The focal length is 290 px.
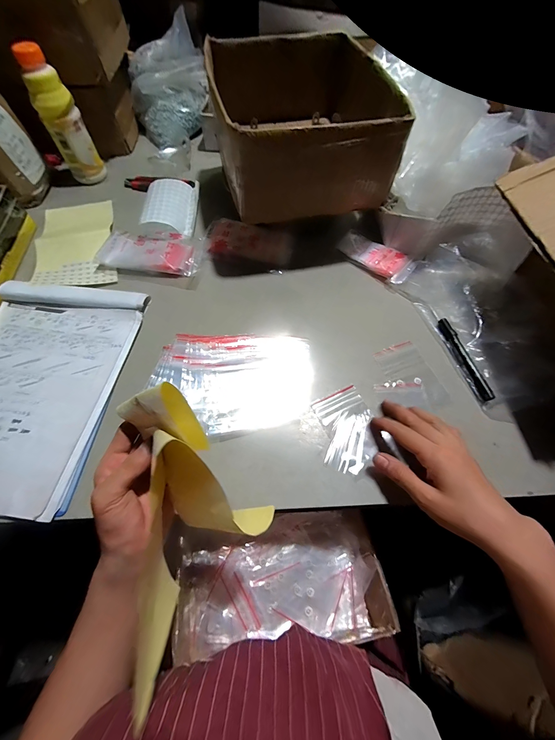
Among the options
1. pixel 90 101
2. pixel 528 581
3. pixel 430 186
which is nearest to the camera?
pixel 528 581

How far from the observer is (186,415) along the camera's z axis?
0.215 meters

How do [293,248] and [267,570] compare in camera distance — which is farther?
[293,248]

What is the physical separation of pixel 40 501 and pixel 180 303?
31.3 centimetres

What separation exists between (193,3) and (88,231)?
2.065 ft

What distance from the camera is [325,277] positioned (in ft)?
1.630

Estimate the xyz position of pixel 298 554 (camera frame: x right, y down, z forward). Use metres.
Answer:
(0.029, 0.256, 0.398)

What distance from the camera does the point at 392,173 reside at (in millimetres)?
421

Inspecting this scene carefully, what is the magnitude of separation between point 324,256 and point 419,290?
0.567 ft

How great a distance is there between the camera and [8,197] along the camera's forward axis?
47.8 centimetres

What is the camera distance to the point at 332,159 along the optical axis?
1.263 feet

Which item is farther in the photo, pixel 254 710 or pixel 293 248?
pixel 293 248

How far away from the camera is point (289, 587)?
14.86 inches

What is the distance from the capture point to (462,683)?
0.485m

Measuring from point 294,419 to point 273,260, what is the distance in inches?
11.52

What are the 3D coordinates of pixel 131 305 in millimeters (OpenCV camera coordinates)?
(-221, -98, 433)

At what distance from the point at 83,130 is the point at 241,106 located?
0.300m

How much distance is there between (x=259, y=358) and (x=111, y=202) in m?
0.469

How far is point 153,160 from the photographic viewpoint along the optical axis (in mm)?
632

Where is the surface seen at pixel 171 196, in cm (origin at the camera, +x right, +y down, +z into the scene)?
(-19.9, -32.5, 53.5)

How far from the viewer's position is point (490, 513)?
25.4 centimetres

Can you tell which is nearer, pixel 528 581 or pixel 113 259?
pixel 528 581

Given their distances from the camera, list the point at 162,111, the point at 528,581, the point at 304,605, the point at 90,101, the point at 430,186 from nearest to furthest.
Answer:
the point at 528,581
the point at 304,605
the point at 430,186
the point at 90,101
the point at 162,111
